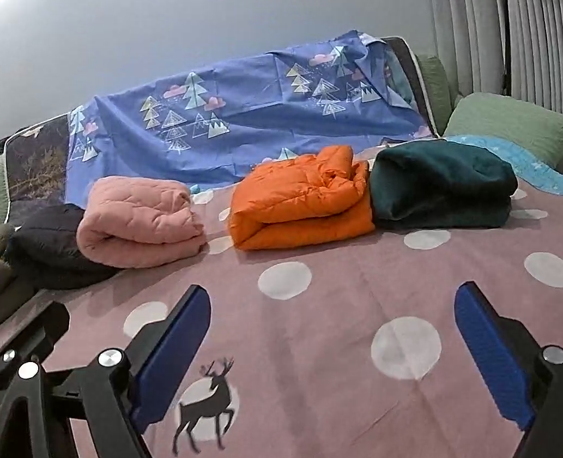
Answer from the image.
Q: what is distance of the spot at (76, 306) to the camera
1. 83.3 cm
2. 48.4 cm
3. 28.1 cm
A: 2
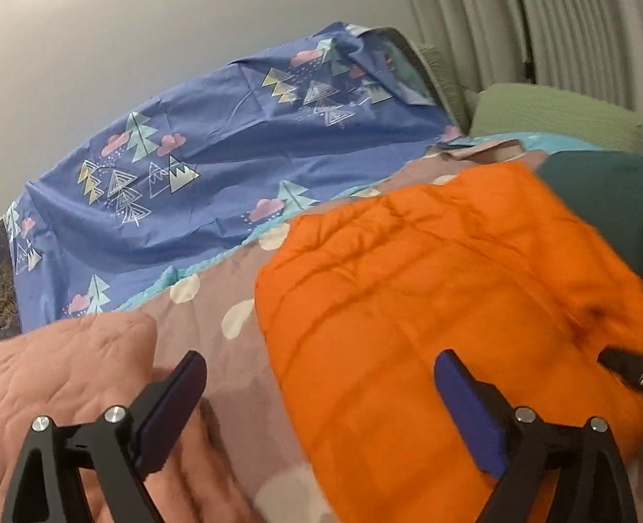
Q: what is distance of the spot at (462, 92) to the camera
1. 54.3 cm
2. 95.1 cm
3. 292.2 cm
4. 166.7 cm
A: 2
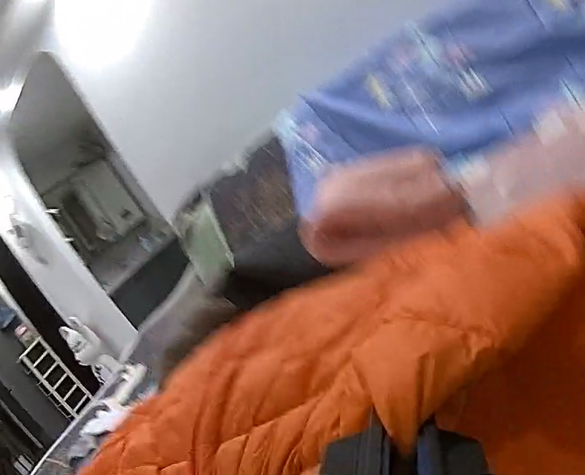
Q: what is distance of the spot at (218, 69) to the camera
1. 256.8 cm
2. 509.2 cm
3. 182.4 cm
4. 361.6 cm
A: 3
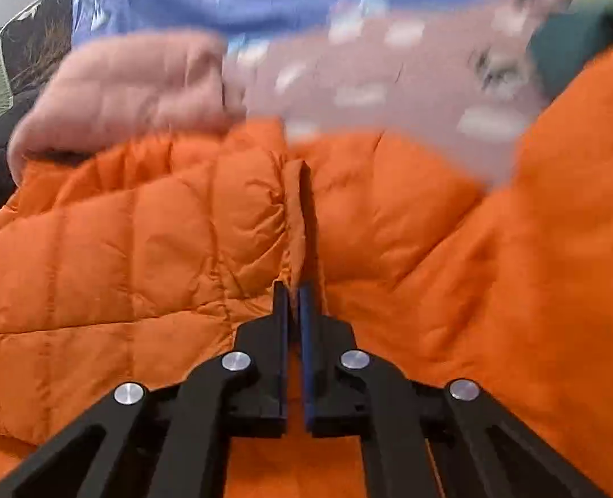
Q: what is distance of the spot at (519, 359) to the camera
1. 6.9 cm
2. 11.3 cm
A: 2
